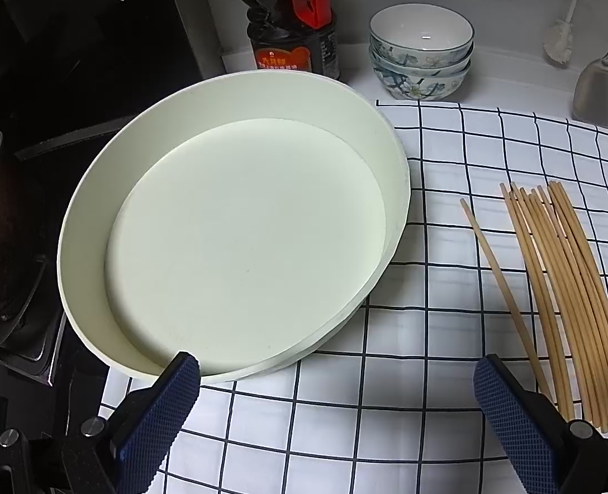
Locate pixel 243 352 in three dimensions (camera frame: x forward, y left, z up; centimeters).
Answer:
(23.0, 4.3, -7.3)

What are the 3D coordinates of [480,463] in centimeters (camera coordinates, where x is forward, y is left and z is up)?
(18.4, -12.1, -15.4)

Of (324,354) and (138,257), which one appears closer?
(324,354)

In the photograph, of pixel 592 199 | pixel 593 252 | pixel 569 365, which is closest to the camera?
pixel 569 365

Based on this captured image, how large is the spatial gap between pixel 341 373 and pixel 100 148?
1.485 ft

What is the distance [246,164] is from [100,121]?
1.034ft

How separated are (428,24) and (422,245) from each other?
10.45 inches

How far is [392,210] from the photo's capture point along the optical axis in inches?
9.54

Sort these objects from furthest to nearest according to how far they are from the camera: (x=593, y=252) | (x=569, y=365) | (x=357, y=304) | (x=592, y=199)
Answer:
(x=592, y=199) > (x=593, y=252) > (x=569, y=365) > (x=357, y=304)

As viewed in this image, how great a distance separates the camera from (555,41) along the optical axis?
305mm

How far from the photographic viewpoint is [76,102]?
407 millimetres

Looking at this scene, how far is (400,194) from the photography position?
0.212 m

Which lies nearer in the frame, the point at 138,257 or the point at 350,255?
the point at 350,255

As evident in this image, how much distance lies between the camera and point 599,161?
0.287 m

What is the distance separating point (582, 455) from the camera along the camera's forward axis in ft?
0.151

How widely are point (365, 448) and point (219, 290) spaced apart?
0.157 meters

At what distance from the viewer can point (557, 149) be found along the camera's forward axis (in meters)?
0.299

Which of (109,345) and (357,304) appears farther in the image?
(109,345)

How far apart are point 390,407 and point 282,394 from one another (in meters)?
0.078

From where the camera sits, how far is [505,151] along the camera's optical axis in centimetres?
31.0

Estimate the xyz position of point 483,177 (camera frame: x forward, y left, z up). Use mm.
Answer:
(303, -176, 70)

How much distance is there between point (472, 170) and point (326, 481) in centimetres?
30.7

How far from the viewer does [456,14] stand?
0.978 ft
